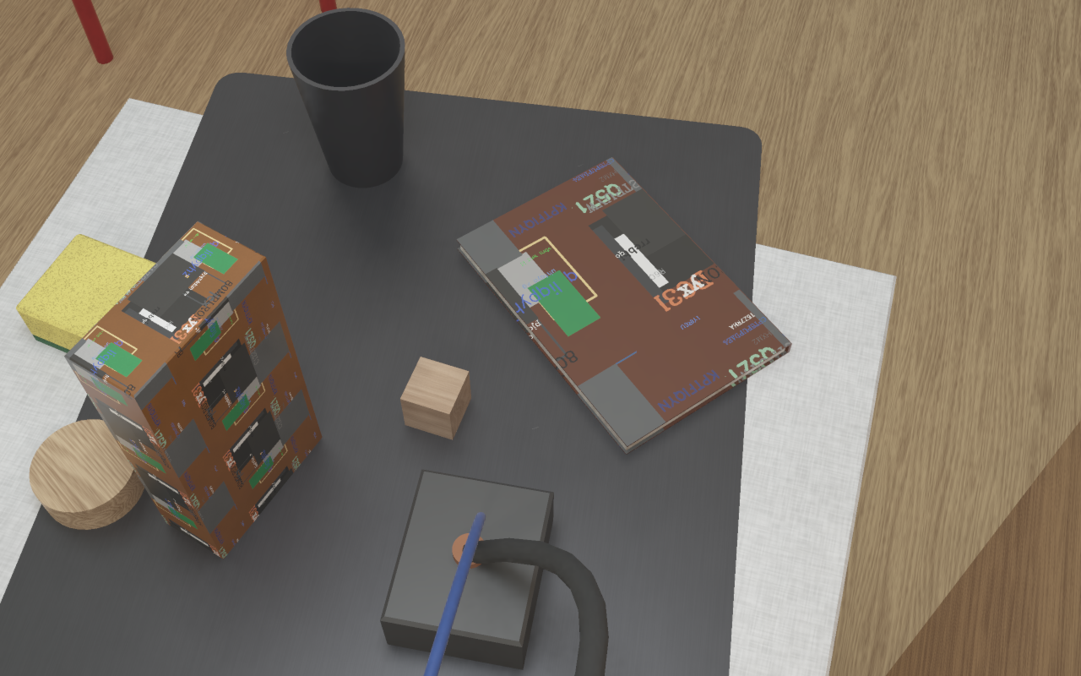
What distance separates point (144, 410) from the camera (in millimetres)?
526

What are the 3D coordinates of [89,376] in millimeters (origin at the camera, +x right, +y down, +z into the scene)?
(-199, 17, 528)

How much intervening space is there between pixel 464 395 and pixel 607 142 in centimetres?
23.4

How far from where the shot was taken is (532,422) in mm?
709

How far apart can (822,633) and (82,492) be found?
0.410 m

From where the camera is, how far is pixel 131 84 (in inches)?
77.02

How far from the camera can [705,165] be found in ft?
2.692

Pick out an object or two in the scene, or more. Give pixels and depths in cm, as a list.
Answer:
- cup (356, 112): 73.8 cm
- cylinder (84, 477): 66.4 cm

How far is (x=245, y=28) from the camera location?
6.658 ft

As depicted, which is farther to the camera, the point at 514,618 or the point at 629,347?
the point at 629,347

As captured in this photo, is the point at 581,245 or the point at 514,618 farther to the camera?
the point at 581,245

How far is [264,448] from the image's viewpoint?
0.644 meters

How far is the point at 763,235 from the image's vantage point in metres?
1.784

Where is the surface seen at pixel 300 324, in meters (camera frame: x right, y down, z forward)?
(-0.150, -0.008, 0.747)

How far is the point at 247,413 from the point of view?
0.610 meters

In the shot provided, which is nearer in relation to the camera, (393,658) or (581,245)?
(393,658)

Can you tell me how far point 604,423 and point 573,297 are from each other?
87 mm

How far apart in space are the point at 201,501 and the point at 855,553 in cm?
107.7
